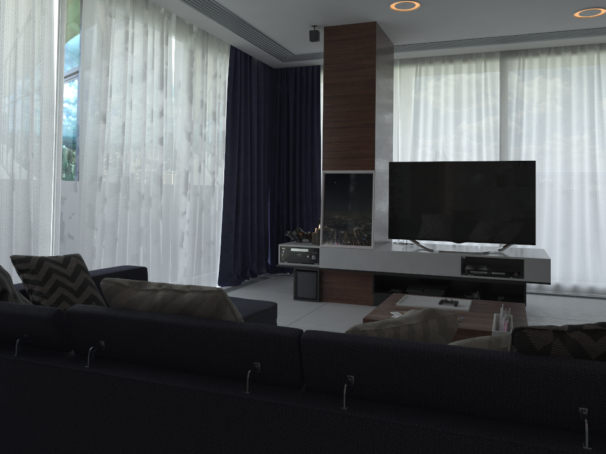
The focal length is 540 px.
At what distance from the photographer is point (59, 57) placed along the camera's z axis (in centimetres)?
365

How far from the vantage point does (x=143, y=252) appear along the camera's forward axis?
4481 mm

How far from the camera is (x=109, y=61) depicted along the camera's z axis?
3.85m

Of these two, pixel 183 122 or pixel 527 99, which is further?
pixel 527 99

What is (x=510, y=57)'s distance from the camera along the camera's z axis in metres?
5.66

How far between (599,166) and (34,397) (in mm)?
5483

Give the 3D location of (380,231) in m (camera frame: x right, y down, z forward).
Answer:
(0.73, 0.04, 5.05)

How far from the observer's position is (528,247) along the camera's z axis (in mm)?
5755

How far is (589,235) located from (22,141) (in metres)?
5.22

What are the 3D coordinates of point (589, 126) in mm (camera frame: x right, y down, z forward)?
(2935, -1030, 5435)

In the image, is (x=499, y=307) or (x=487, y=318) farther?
(x=499, y=307)

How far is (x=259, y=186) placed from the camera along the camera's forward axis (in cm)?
636

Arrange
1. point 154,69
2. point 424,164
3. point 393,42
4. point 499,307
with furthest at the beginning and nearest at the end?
point 393,42, point 424,164, point 154,69, point 499,307

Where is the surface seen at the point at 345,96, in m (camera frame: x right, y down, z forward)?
(0.39, -1.20, 4.82)

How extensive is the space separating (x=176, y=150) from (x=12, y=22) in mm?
1805

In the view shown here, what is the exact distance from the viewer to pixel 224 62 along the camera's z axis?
5483 mm

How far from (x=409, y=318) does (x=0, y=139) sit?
281cm

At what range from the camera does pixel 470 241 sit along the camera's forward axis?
15.3 ft

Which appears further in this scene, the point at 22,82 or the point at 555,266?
the point at 555,266

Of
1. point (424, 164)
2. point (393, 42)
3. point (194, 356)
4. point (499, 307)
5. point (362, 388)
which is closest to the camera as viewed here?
point (362, 388)

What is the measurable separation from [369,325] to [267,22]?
3.90 meters

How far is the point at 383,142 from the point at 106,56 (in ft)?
8.39

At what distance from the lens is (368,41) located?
4720 millimetres
